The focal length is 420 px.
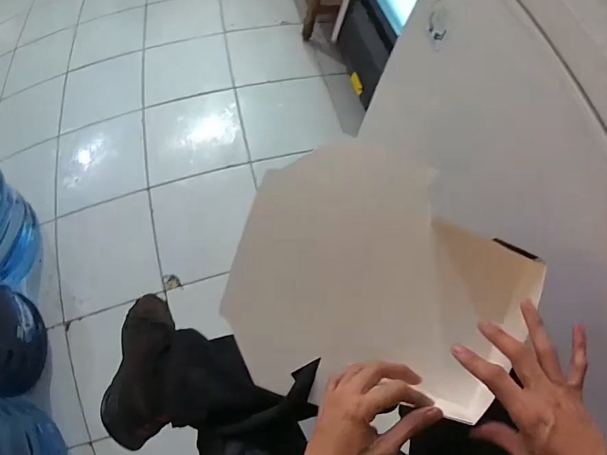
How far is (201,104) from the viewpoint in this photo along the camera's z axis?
4.157ft

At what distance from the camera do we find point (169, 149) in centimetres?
117.8

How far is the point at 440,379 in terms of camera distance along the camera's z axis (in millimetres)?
407

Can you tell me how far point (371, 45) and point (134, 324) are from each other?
94.2cm

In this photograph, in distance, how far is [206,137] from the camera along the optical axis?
1.21 m

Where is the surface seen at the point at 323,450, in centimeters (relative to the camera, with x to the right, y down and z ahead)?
(0.9, 18.6, 31.9)

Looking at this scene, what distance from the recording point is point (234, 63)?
1.35 metres

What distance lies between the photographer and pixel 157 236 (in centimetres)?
107.4

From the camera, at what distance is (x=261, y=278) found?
1.437 ft

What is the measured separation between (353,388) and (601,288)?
0.30 metres

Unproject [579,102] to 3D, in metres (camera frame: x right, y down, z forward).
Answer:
(0.287, -0.151, 0.373)

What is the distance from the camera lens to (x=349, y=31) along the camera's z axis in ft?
3.95

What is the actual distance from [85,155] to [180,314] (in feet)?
1.95

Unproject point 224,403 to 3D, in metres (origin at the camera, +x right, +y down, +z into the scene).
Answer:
(-0.102, 0.200, 0.460)

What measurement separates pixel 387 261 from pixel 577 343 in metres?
0.20

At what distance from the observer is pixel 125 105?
48.67 inches
